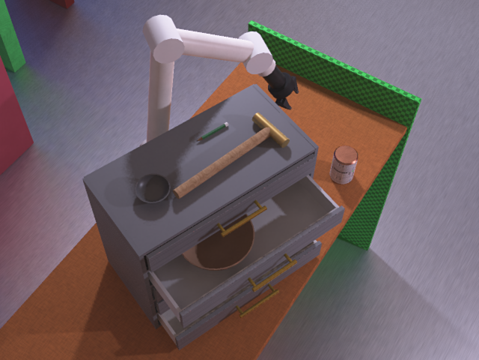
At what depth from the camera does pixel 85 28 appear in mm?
3699

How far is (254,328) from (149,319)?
0.944ft

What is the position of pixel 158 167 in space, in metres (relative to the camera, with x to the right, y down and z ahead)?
(-0.196, -0.030, 1.635)

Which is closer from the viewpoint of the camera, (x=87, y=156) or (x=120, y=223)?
(x=120, y=223)

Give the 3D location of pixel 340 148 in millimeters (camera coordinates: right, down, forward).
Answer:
(306, -97, 2062)

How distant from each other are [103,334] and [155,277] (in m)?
0.354

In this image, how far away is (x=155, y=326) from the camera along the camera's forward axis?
1.829 metres

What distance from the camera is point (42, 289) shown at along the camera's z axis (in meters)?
1.907

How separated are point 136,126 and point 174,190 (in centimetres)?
180.5

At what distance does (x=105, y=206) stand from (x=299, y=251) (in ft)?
2.115

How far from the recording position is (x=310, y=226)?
165.7 centimetres

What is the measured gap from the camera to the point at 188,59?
140.89 inches

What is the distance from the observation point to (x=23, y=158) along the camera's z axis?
320.3 centimetres

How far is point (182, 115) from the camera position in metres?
3.365

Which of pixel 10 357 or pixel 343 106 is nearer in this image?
pixel 10 357

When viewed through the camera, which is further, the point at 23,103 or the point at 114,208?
the point at 23,103

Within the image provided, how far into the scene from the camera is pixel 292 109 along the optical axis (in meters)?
2.289

